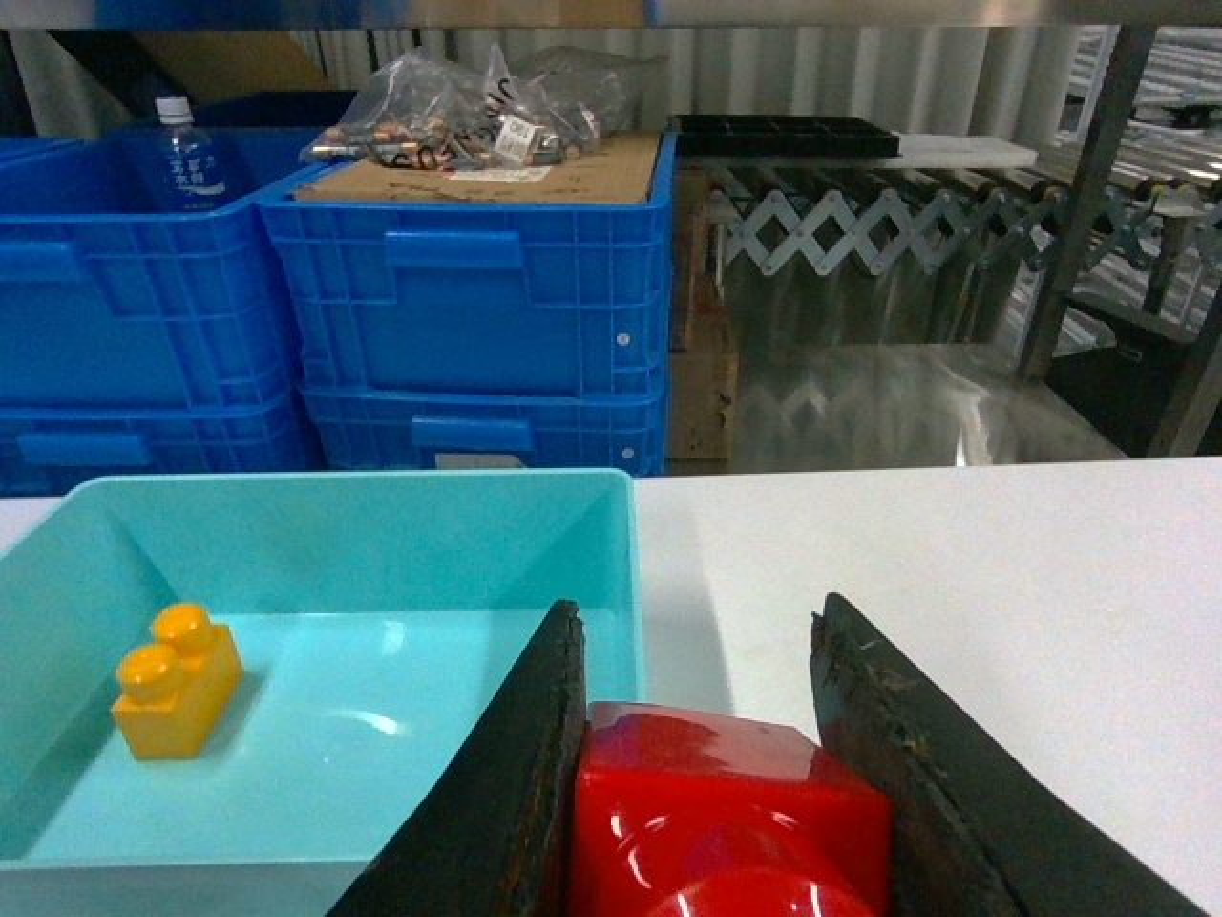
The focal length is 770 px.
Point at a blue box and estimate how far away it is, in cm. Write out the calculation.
Pixel: (527, 300)
Edge pixels: (297, 310), (670, 262)
Size in the image = √((670 − 297)² + (310 − 262)²) = 376 px
Physical size ≈ 31.0 cm
Distance from the camera = focal length × physical size / size in the image = 770 × 31.0 / 376 = 63.5 cm
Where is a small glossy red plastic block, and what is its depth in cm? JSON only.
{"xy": [707, 812], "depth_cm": 7.1}
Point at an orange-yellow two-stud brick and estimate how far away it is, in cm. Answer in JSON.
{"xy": [180, 679], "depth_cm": 37.7}
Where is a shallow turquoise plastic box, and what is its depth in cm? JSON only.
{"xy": [384, 597], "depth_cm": 47.9}
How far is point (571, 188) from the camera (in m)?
0.69
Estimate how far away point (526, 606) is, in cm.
48.3
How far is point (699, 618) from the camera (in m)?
0.48
